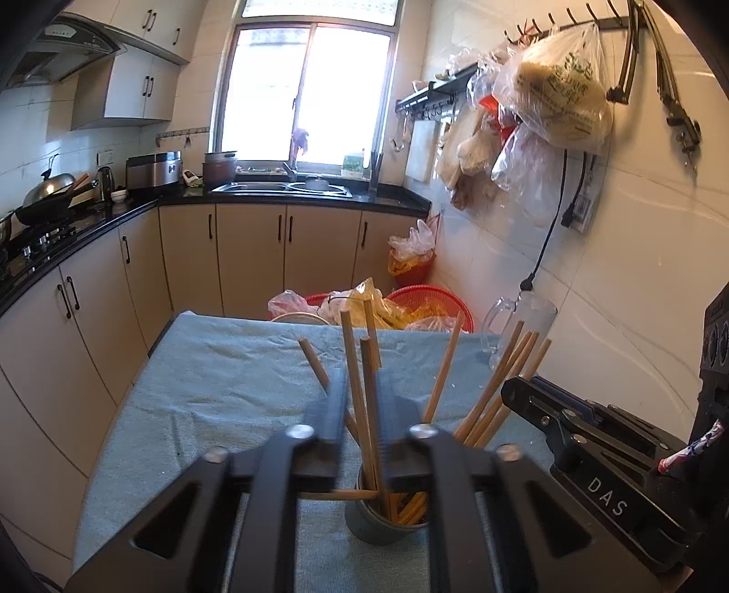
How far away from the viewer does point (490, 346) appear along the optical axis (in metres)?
0.497

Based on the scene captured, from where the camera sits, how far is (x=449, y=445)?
0.232ft

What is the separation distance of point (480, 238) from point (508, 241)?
16.4cm

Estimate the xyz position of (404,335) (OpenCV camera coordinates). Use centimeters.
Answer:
(8.0, 5.9, 53.0)

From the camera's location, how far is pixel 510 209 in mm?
728

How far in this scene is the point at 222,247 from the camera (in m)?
1.300

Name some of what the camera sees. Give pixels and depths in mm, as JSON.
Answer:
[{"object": "cup", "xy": [383, 525], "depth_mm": 160}]

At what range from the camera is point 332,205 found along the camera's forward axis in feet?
4.199

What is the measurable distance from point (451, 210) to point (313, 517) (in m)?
1.163

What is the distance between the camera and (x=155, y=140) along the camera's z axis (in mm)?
1300

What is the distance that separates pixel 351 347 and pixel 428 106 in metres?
1.560

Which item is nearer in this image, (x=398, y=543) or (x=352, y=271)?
(x=398, y=543)

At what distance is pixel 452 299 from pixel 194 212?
1.257 meters

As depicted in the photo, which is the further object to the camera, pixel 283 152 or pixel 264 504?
pixel 283 152

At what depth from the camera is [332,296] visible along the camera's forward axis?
888 mm

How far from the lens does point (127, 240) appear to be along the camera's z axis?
89.5 cm

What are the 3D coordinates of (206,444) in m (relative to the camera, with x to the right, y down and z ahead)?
(-0.185, 0.166, 0.264)

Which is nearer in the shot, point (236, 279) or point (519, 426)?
point (519, 426)
